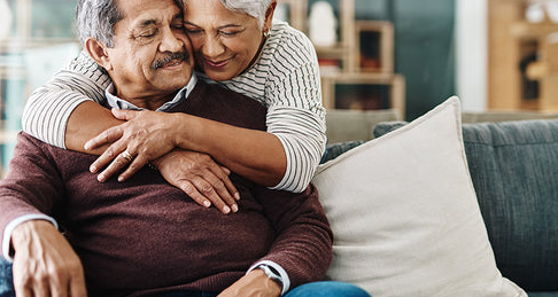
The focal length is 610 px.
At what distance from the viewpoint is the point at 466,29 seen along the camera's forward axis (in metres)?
5.33

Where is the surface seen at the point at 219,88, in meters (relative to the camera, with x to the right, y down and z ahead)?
(-0.14, -0.14, 1.40)

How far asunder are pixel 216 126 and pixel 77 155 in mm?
297

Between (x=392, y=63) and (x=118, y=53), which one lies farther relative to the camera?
(x=392, y=63)

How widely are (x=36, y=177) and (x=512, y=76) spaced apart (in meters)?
4.53

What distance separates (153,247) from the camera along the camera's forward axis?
3.92 ft

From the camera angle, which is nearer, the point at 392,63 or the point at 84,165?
the point at 84,165

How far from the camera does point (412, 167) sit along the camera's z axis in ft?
4.67

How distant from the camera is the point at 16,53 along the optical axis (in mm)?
4327

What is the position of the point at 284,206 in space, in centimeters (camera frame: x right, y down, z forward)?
(1, 13, 133)

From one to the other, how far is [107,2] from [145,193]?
41 cm

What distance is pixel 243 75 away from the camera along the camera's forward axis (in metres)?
1.41

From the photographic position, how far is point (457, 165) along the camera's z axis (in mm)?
1443

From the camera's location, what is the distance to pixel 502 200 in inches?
60.5

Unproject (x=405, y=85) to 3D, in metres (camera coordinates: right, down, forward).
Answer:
(1.10, -0.55, 5.27)

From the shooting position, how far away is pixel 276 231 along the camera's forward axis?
134 cm

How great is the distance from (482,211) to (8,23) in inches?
153

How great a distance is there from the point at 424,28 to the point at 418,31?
0.21ft

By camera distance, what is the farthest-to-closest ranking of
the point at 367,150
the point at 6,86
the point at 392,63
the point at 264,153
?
the point at 392,63, the point at 6,86, the point at 367,150, the point at 264,153

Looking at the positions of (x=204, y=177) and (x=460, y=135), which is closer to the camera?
(x=204, y=177)

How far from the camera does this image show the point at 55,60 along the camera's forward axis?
4308 mm

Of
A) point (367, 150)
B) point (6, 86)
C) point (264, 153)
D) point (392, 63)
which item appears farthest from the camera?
point (392, 63)

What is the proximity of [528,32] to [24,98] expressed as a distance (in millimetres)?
3886
